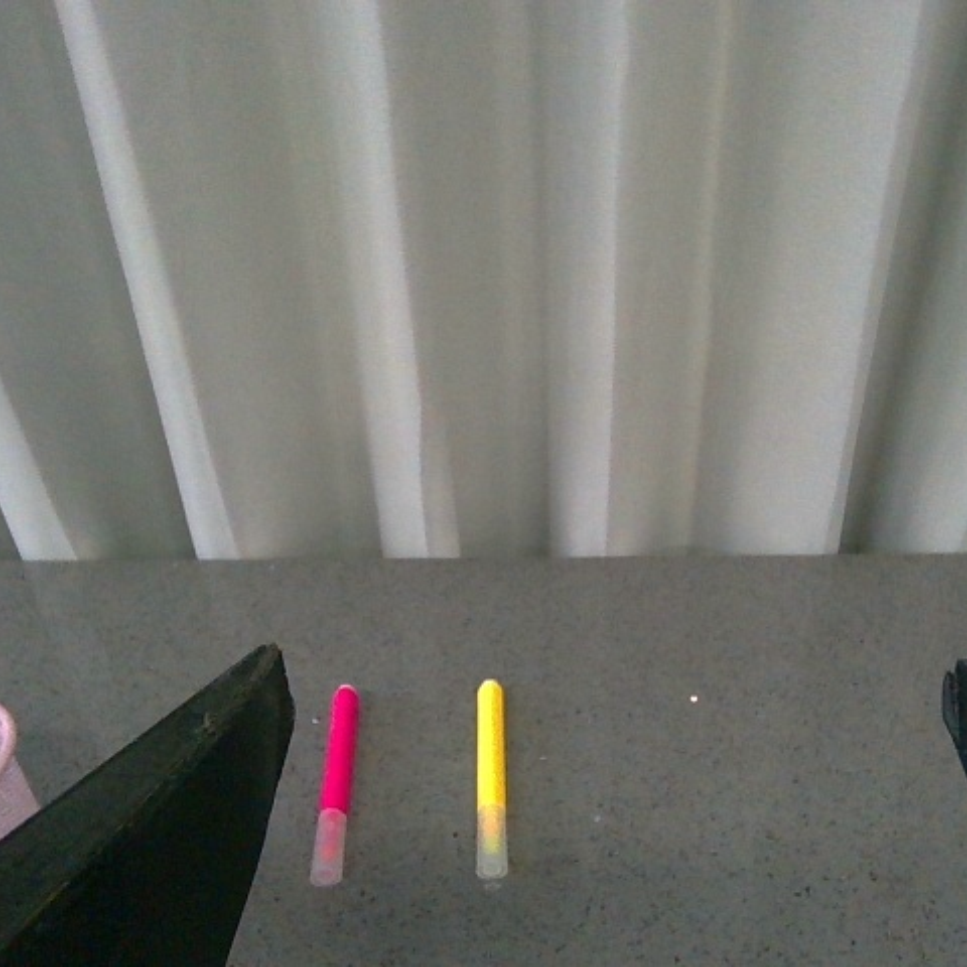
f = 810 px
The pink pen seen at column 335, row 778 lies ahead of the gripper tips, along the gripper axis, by 0.224 metres.
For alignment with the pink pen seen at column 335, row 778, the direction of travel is left.
